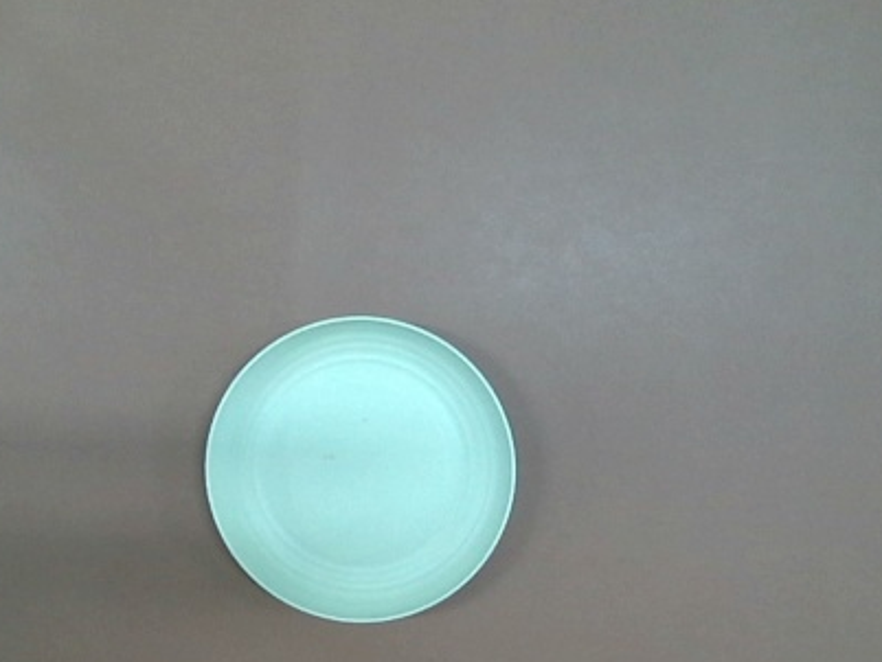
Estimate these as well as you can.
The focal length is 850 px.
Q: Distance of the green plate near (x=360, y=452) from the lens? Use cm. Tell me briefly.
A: The distance from the camera to the green plate near (x=360, y=452) is 62.9cm.
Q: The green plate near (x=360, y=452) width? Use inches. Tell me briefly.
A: Measured across, the green plate near (x=360, y=452) comes to 8.8in.
